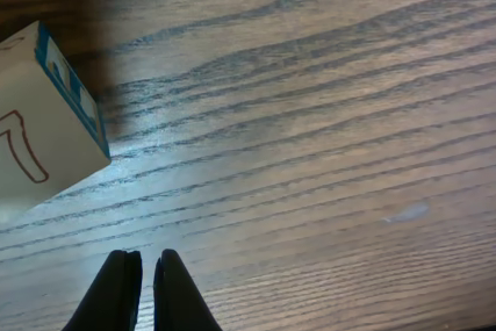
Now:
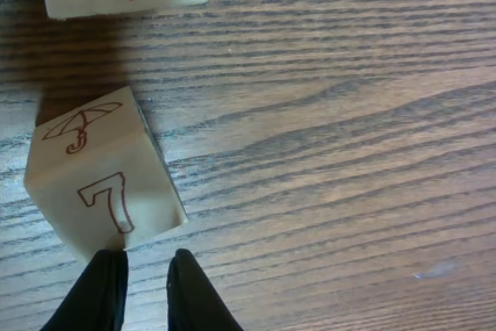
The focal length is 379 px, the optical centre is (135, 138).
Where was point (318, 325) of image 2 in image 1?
[286, 276]
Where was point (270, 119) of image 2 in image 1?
[217, 34]
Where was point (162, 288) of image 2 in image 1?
[112, 239]
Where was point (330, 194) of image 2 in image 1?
[291, 127]
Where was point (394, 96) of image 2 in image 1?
[358, 8]
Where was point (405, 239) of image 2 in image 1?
[375, 179]
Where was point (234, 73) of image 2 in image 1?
out of view
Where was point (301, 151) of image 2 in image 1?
[255, 75]
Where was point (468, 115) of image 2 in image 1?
[441, 32]
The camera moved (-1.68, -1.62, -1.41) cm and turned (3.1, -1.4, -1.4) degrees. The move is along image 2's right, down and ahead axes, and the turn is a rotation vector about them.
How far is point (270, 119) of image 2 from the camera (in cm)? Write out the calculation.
Same point in image 1: (217, 34)
Lens distortion: small
With the camera's turn undone = (217, 34) rotated by (-3.1, 1.4, 1.4) degrees = (228, 57)
Shift in y = 57 - 119 = -62 px
Pixels from centre = 57 - 138 = -81 px
Depth = (focal length × move down - pixels from centre × move ahead) / shift = (379 × (-1.62) - (-81) × (-1.41)) / (-62) = (-613.98 - 114.21) / (-62) = -728.19 / (-62) = 11.7 cm
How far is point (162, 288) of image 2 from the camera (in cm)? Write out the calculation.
Same point in image 1: (112, 239)
Lens distortion: small
With the camera's turn undone = (112, 239) rotated by (-3.1, 1.4, 1.4) degrees = (118, 261)
Shift in x = 118 - 162 = -44 px
Pixels from centre = 118 - 135 = -17 px
Depth = (focal length × move right - pixels from centre × move ahead) / shift = (379 × (-1.68) - (-17) × (-1.41)) / (-44) = (-636.72 - 23.97) / (-44) = -660.69 / (-44) = 15.0 cm
